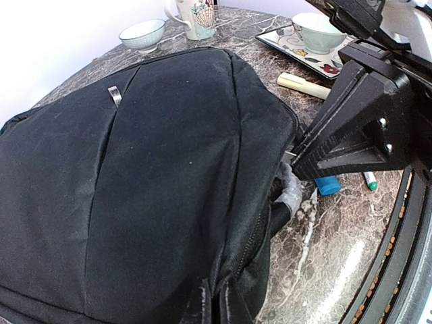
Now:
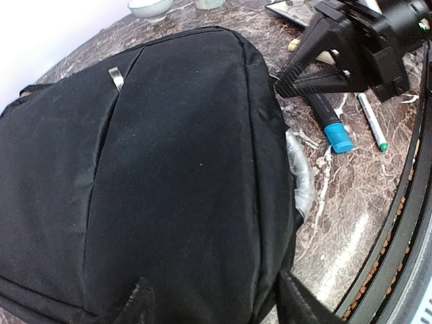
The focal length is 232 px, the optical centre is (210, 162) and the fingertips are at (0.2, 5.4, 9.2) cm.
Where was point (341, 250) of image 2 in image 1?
[325, 295]
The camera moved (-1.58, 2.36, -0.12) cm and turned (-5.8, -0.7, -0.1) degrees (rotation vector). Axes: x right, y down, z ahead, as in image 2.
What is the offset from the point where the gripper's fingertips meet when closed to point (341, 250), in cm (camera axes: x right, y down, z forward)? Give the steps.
In image 1: (325, 295)
Lens distortion: noticeable, but triangulation still works here
Without the rotation = (325, 295) rotated by (5.8, 0.7, 0.1) degrees = (322, 266)
Shift in x = 322 − 341 = -19 px
Pixels from centre = 322 − 210 = 112 px
Depth = (focal length × move right − pixels from centre × move ahead) / shift = (232 × (-1.58) − 112 × (-0.12)) / (-19) = (-366.56 − (-13.44)) / (-19) = -353.12 / (-19) = 18.6 cm
Right of the camera ≈ 12.6 cm
Down from the camera ≈ 8.3 cm
Offset = (right, down, depth) − fingertips = (12.6, 8.3, 18.6) − (0.2, 5.4, 9.2) = (12.4, 2.9, 9.4) cm
Between the fingers? no
